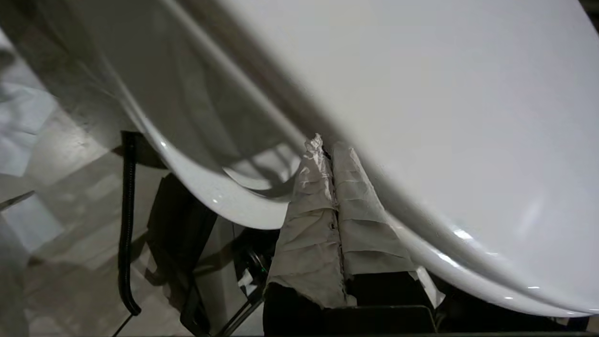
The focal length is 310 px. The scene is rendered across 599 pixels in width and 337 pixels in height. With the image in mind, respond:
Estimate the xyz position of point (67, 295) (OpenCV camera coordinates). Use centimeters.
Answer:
(-53.2, 29.1, 70.2)

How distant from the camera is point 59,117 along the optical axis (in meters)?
0.59

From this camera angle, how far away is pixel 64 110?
1.936 feet

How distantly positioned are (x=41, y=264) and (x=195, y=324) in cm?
34.7

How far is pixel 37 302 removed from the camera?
66.5 centimetres

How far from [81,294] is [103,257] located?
0.322 ft

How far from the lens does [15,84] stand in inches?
20.85

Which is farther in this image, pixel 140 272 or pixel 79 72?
pixel 140 272

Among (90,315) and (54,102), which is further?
(90,315)

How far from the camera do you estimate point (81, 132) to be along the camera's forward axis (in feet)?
2.03

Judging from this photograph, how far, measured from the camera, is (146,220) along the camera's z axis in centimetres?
76.9

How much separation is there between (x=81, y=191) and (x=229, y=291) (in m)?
0.39

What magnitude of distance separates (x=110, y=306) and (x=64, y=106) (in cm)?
51.1

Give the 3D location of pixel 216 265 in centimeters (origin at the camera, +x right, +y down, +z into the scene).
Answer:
(-18.0, 21.2, 67.5)

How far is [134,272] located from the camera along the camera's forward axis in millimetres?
800

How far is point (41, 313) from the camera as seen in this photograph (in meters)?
0.68

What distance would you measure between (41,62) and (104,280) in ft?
1.65

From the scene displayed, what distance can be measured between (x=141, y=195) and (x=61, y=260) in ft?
0.69

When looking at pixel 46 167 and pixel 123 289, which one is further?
pixel 123 289

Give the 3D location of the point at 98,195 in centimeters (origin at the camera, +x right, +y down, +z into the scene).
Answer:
(-44.0, 5.9, 67.5)

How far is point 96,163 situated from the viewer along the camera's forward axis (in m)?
0.65
